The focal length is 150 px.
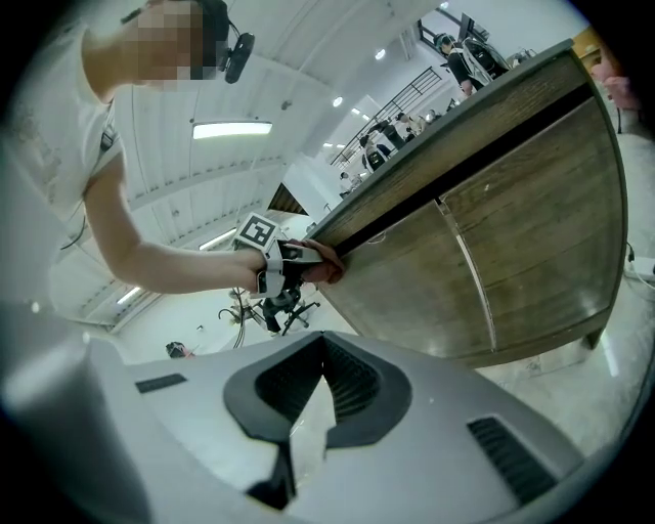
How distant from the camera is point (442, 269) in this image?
249 mm

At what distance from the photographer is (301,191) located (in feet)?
12.396

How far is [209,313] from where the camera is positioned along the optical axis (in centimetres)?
354.3

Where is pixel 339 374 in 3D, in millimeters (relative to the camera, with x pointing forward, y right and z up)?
(85, 9, -73)

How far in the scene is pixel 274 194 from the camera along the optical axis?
434.7cm

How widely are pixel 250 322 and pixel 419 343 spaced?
1.453 m

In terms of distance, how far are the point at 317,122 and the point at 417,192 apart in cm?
398.3

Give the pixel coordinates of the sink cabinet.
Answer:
(511,235)

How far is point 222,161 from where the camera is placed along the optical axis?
2.224 m

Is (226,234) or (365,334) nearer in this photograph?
(365,334)

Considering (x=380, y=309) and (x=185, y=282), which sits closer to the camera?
(x=185, y=282)

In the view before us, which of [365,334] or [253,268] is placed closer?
[253,268]

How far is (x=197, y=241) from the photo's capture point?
3.279 m

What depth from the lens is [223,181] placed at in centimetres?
264.9

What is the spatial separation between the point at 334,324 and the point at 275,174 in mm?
3882

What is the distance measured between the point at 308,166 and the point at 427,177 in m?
3.721

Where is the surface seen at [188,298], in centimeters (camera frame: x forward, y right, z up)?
(336.9, -374.5, -108.5)

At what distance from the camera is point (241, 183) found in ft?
10.175
